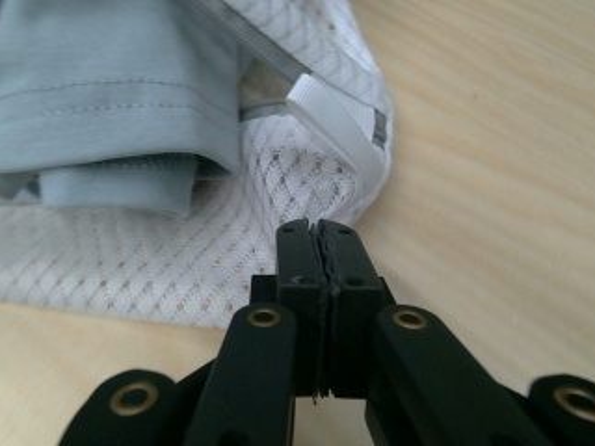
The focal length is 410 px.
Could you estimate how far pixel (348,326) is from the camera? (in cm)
Roughly 7.4 cm

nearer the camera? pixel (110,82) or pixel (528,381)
Pixel (110,82)

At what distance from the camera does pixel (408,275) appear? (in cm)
Roughly 12.8 cm

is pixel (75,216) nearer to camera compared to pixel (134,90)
No

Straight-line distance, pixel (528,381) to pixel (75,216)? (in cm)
Roughly 13.6 cm

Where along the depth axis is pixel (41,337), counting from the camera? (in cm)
Roughly 10.4 cm

